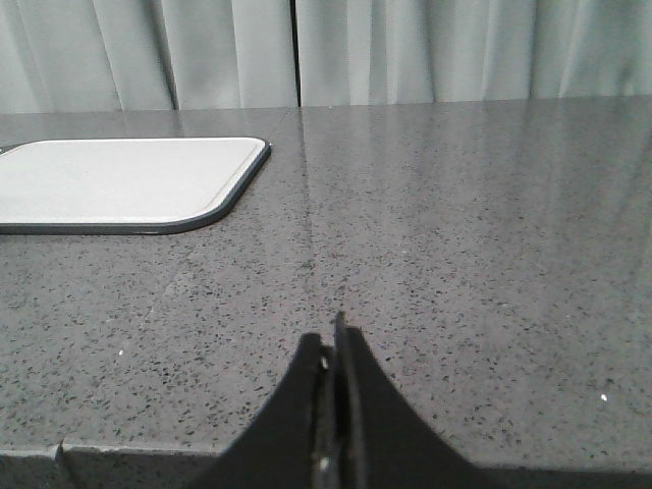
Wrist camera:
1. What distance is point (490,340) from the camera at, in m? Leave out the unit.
0.252
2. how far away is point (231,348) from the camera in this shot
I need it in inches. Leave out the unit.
10.1
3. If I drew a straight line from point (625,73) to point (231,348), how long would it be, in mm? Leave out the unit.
704
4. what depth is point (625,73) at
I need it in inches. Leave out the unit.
27.7
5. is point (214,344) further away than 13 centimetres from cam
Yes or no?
yes
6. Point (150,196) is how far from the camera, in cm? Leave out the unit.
43.4
